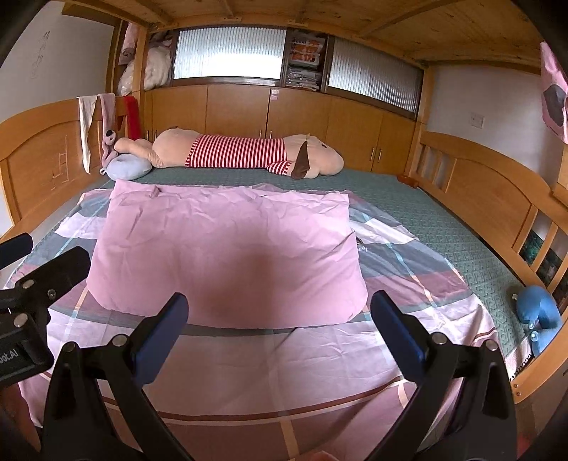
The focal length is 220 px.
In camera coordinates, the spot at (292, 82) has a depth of 50.6in.
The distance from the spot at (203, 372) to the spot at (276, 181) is 34.2in.
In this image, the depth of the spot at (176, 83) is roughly 41.8in.
